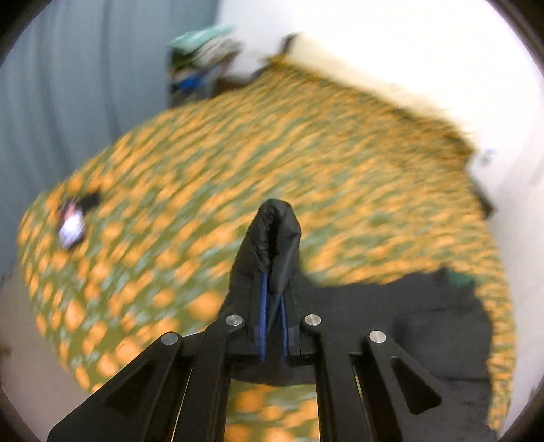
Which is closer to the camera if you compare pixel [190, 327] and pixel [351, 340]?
pixel [351, 340]
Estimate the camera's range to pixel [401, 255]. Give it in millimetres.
~463 millimeters
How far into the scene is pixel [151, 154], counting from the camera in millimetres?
~546 millimeters
